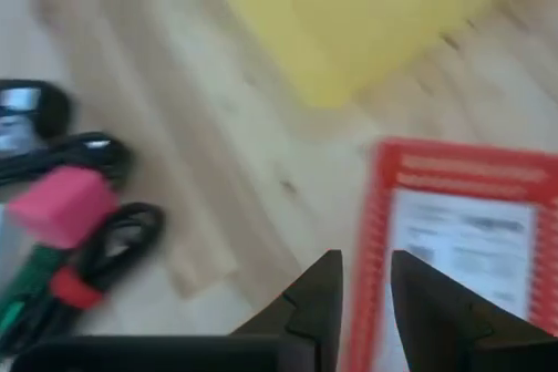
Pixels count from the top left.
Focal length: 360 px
Q: To push the red basket at (547, 181) out of the shot without it ever being centred, should the camera turn right or left?
A: left
Q: If the camera pans right, does the small red-pink block at (68, 203) leave the frame later or earlier than whatever is at the centre right now?
A: earlier
